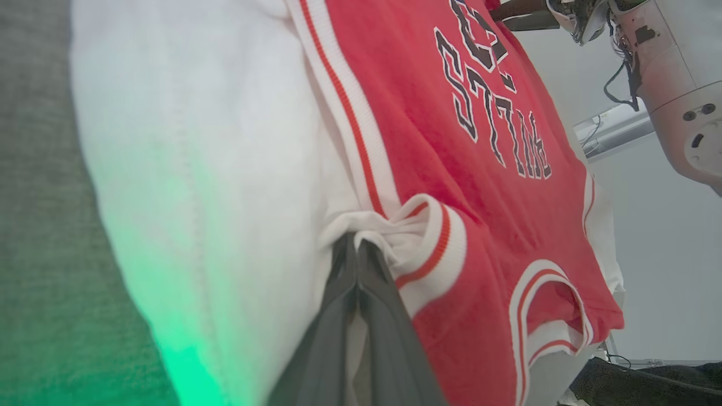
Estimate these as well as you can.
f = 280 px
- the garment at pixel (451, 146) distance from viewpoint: 14 cm
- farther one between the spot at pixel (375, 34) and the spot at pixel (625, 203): the spot at pixel (625, 203)
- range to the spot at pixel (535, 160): 23 cm
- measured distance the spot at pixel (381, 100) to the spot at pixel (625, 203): 139 cm
